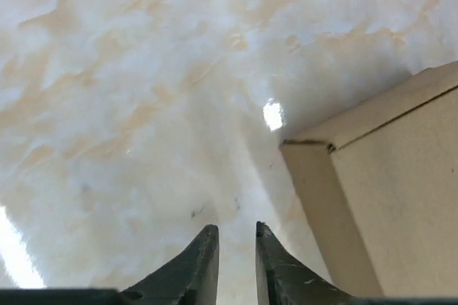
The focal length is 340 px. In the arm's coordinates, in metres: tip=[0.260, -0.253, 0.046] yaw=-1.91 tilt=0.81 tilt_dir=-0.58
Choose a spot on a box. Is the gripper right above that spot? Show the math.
Box: at (399, 179)
Going straight down, the gripper lands at: (221, 220)
Error right in the image ≈ 0.066 m
Error up in the image ≈ 0.023 m
Image right, in the arm's axes = (cos(yaw), sin(yaw)) = (cos(-1.91), sin(-1.91)) = (-0.333, -0.943)
Image up, in the arm's axes = (-sin(yaw), cos(yaw)) = (0.943, -0.333)
Move = error right · image right + error up · image up = 0.066 · (-0.333, -0.943) + 0.023 · (0.943, -0.333) = (0.000, -0.070) m
Target = tip + move = (0.260, -0.253) + (0.000, -0.070) = (0.260, -0.323) m
Length of the move = √(0.000² + (-0.070)²) = 0.070 m
Lined up (within 0.02 m)? 0.070 ≥ 0.02, so no
